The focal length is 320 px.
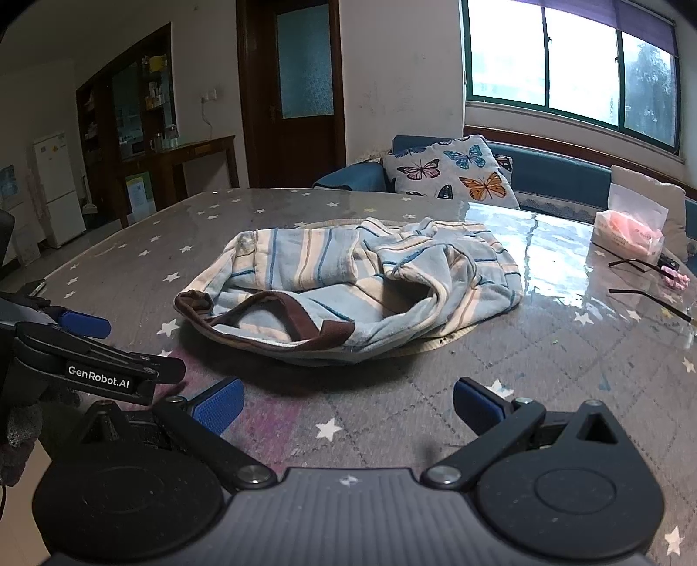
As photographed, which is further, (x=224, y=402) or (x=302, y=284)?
(x=302, y=284)

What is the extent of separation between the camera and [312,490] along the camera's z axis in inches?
2.08

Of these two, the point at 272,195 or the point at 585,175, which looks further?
the point at 585,175

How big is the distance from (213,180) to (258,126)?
65.7 centimetres

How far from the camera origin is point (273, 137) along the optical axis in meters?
2.409

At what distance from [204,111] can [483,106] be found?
2.278 m

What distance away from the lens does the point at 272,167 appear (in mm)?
2530

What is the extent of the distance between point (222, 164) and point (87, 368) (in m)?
2.779

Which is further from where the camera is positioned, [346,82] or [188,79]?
[188,79]

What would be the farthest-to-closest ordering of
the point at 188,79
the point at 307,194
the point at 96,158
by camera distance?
1. the point at 96,158
2. the point at 188,79
3. the point at 307,194

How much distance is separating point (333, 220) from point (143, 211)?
404.5 centimetres

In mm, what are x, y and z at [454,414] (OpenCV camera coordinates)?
(69, 73, 195)

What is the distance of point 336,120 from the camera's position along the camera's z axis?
196.4cm

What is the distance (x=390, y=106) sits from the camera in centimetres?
180.3

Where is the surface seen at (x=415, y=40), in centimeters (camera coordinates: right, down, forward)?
(42.5, -162.9, 149.7)

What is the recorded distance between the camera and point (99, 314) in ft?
1.020

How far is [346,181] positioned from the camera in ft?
4.545

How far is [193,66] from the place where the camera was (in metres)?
2.015

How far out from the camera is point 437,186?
145.6cm

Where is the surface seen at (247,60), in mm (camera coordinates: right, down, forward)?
(-770, -1866, 1904)

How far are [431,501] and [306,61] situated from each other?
9.465ft

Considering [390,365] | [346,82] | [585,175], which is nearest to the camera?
[390,365]

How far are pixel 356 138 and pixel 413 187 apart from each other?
782 millimetres
